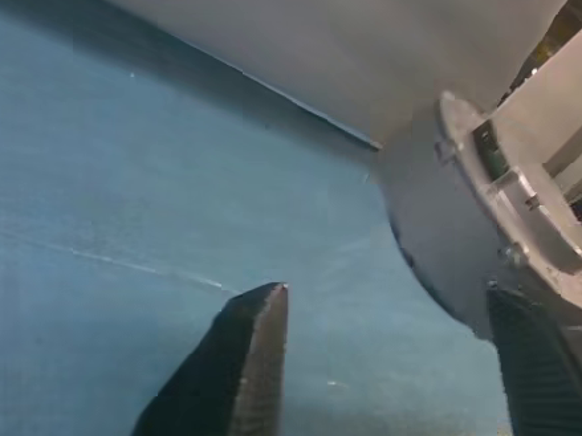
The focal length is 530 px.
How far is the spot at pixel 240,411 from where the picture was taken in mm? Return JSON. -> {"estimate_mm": 66}
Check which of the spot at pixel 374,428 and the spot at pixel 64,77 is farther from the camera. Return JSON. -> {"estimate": "spot at pixel 64,77"}
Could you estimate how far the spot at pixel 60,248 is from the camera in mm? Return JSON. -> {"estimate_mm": 278}
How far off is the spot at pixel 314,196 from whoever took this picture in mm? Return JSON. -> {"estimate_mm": 526}
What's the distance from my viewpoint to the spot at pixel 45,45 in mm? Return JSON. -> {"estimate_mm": 452}
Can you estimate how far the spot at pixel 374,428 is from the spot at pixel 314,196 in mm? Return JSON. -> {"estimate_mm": 269}
